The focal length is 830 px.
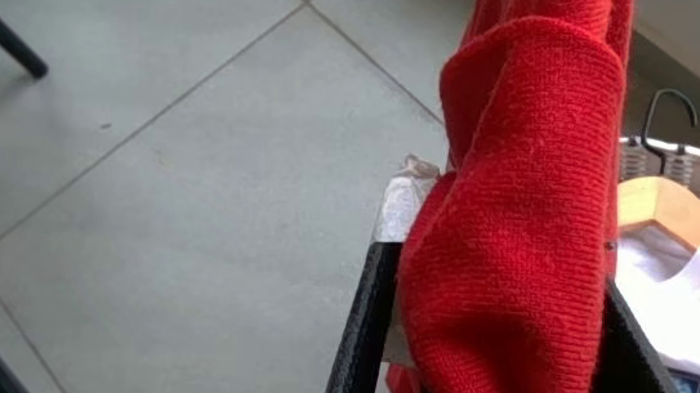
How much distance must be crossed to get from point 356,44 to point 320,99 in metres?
0.098

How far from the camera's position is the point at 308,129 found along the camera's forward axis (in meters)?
1.130

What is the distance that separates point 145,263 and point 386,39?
17.46 inches

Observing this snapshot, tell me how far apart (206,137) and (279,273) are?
0.240m

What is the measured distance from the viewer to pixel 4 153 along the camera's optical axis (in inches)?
48.69

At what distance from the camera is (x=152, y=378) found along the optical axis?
3.396ft

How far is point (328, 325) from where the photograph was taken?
1.008 metres

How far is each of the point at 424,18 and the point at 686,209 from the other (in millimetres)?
597

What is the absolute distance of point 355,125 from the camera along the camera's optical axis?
3.653 ft

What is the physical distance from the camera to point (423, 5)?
46.08 inches

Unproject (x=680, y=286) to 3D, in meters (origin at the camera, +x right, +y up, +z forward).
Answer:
(0.258, -0.071, 0.632)

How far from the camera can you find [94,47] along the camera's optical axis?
1.288 m

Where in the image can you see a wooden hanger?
(665, 209)

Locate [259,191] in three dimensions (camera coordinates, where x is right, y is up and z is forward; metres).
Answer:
(-0.116, 0.006, 1.109)

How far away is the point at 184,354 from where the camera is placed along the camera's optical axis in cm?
103.6
